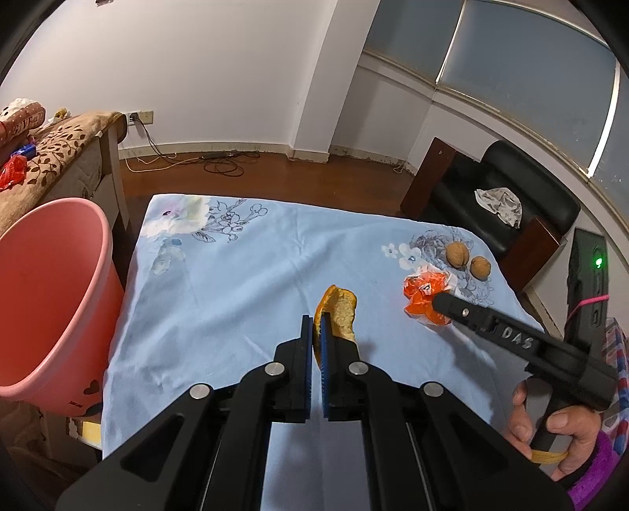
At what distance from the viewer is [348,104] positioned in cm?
161.4

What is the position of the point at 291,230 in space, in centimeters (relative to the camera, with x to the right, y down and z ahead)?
(-2.5, -3.2, 26.1)

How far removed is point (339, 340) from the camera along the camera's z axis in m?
0.100

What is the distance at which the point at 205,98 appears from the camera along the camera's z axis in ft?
3.768

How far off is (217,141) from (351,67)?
1024mm

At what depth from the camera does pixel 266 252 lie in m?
0.233

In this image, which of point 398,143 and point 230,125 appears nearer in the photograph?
point 230,125

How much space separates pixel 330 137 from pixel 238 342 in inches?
67.42

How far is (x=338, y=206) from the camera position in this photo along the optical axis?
1.346 metres

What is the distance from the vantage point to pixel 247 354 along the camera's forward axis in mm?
160

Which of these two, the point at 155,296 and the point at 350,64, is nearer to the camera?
the point at 155,296

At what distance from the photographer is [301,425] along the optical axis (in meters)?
0.133

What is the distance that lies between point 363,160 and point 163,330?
2.172 meters

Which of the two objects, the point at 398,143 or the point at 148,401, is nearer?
the point at 148,401

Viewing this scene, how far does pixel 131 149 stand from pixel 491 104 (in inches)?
104.14

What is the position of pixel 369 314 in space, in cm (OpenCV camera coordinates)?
(5.0, 5.1, 21.6)

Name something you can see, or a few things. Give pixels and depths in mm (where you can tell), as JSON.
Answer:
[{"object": "black armchair", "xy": [511, 204], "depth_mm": 1024}, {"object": "wrapper", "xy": [425, 291], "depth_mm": 211}, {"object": "curled orange peel", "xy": [342, 315], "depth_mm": 123}, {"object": "blue flowered tablecloth", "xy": [236, 283], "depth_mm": 198}, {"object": "brown patterned sofa", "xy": [51, 146]}, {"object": "pink bin", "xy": [51, 295]}]

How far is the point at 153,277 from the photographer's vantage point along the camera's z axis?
0.166m
